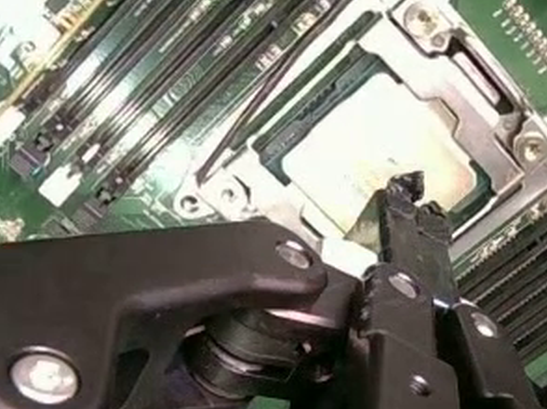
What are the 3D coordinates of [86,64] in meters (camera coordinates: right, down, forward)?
(-0.048, -0.036, 0.200)

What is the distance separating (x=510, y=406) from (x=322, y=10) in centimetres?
12.2

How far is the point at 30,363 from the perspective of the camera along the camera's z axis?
0.233 feet

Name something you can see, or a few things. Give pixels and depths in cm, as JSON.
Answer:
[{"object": "cpu cover", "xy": [471, 93], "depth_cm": 19.1}]

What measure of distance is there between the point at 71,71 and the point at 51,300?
131 millimetres

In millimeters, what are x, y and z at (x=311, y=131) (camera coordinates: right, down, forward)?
(11, -19, 198)

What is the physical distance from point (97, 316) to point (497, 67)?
0.451 feet

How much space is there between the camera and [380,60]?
0.191 meters

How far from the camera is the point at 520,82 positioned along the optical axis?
19.4 centimetres

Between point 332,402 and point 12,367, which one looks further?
point 332,402

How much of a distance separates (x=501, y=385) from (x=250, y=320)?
0.039 metres

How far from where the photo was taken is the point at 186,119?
0.204 m

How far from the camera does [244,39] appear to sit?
0.638ft

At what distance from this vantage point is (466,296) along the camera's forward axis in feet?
0.715

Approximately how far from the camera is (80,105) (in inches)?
7.99

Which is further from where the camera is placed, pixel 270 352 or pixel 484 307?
pixel 484 307

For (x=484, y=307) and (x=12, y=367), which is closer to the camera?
(x=12, y=367)

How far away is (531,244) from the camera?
8.23 inches
